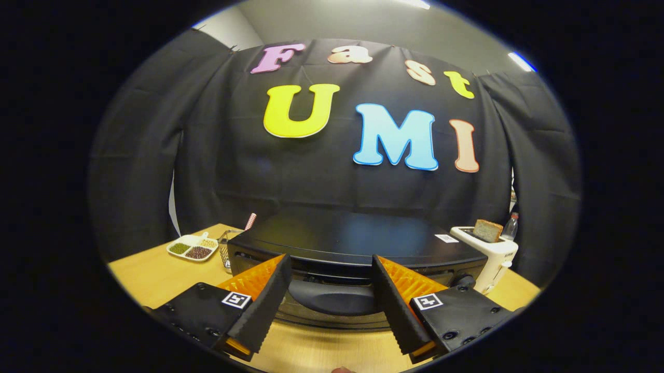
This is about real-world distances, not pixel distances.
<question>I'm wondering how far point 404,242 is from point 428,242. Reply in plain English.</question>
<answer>Approximately 1.5 inches.</answer>
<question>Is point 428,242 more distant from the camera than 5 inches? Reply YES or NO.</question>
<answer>YES.</answer>
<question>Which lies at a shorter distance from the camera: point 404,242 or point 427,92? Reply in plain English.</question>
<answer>I'd say point 404,242.</answer>
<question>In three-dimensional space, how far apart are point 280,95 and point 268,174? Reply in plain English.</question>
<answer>Straight line: 16.7 inches.</answer>
